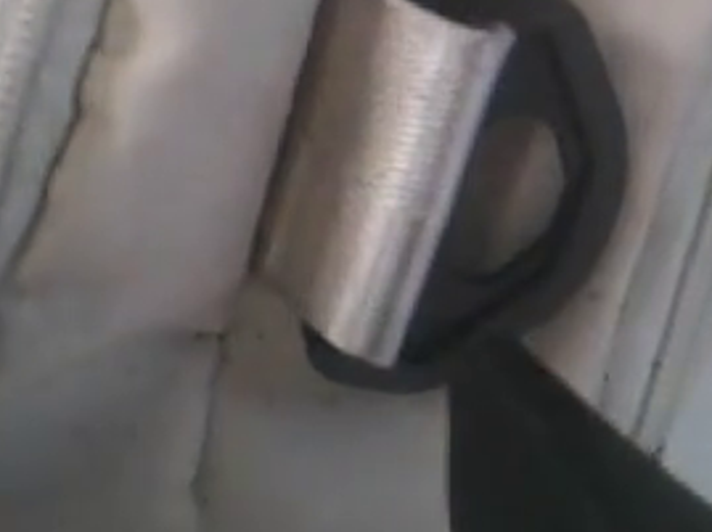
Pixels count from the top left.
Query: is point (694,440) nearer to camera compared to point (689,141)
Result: No.
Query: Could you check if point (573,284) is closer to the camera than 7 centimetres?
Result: No.
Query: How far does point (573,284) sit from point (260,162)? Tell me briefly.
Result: roughly 3.6 centimetres
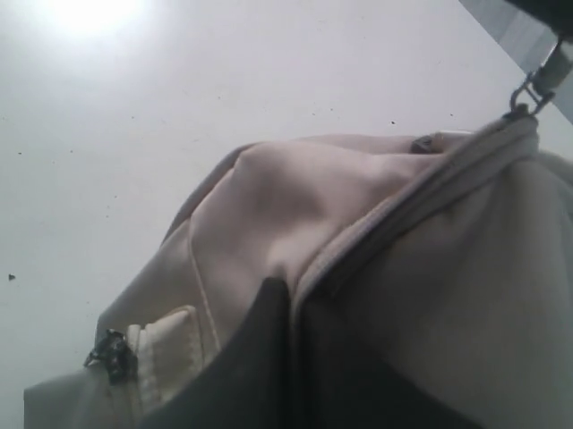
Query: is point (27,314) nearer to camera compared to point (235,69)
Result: Yes.
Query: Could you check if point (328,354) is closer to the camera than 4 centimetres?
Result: No.
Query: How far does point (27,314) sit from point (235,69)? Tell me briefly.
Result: roughly 32.1 centimetres
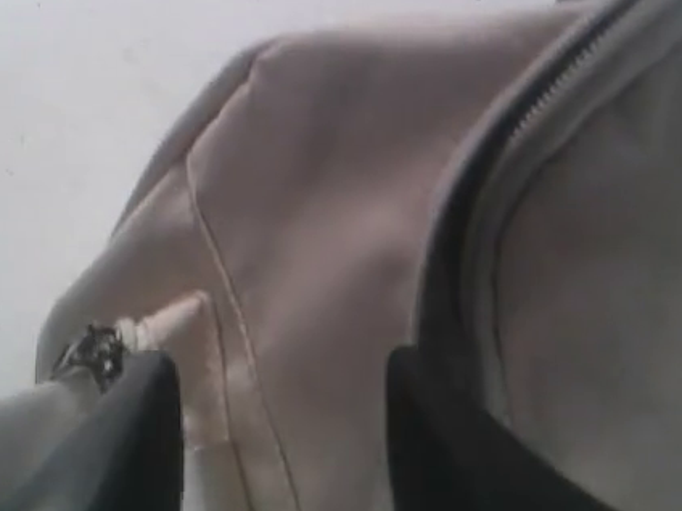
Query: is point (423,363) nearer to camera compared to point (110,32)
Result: Yes.
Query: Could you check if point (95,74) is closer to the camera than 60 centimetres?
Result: Yes.
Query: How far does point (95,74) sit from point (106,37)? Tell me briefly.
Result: roughly 2.8 centimetres
